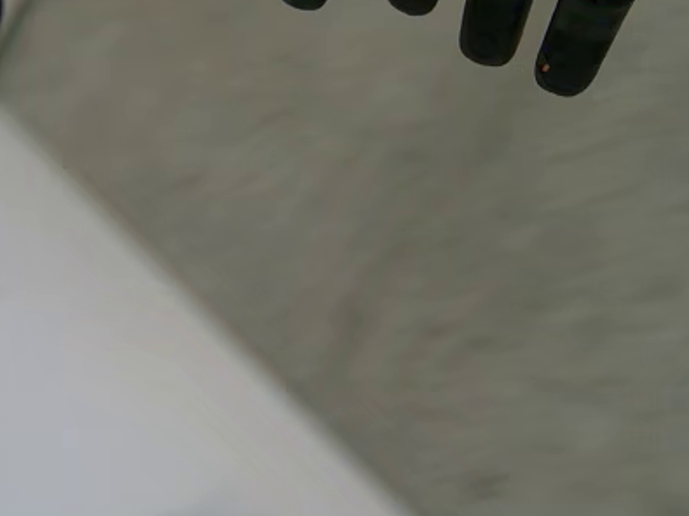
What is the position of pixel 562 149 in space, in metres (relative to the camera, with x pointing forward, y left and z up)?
(0.591, -0.181, 0.092)

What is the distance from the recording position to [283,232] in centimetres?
69.0

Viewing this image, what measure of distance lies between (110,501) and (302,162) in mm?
381

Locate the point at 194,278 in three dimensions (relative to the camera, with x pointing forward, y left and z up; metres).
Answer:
(0.727, 0.161, -0.021)

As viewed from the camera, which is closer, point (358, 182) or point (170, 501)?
point (170, 501)

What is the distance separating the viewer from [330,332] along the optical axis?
2.186 feet

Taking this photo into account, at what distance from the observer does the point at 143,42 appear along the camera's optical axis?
0.77m

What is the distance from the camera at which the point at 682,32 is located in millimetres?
560

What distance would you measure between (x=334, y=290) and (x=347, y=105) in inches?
7.07

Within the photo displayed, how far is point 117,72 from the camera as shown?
78.1 centimetres

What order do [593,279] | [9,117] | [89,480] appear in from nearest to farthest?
[89,480], [593,279], [9,117]

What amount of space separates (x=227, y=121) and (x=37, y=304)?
291 mm

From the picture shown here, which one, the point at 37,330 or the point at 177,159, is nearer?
the point at 37,330

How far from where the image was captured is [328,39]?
67.8cm

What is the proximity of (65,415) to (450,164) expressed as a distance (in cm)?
38.5

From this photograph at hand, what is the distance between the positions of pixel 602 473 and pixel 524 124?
0.29 meters

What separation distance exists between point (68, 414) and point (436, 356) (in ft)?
1.05

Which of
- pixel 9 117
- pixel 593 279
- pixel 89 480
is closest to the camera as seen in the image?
pixel 89 480

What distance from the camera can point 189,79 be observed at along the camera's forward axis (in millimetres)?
741

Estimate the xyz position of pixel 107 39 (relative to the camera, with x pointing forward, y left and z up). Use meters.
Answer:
(0.791, 0.282, 0.261)

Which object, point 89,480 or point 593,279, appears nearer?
point 89,480

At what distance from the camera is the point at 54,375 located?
1.538 feet

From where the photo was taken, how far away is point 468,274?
61.8 centimetres
